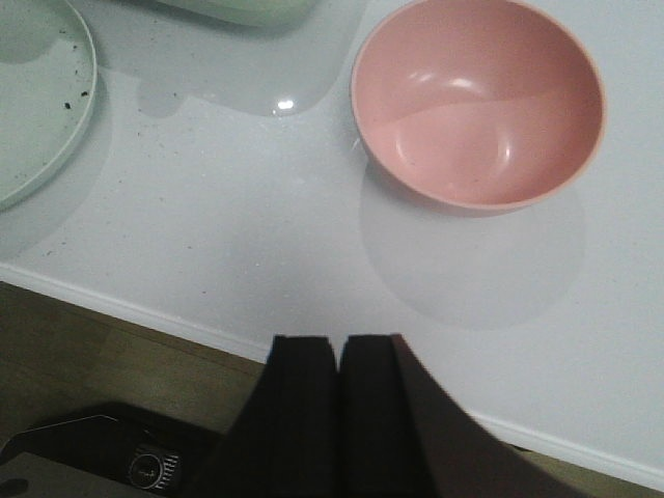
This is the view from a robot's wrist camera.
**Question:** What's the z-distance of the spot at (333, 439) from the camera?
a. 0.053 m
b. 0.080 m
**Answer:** b

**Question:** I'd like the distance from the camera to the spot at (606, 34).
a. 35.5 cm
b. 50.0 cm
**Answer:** a

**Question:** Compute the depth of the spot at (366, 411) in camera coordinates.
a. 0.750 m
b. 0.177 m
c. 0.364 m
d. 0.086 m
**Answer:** d

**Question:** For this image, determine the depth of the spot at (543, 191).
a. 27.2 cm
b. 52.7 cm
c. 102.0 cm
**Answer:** a

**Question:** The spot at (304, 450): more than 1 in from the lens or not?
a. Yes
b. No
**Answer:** a

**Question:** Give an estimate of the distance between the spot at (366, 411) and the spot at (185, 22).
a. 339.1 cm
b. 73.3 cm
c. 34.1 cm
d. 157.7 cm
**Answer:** c

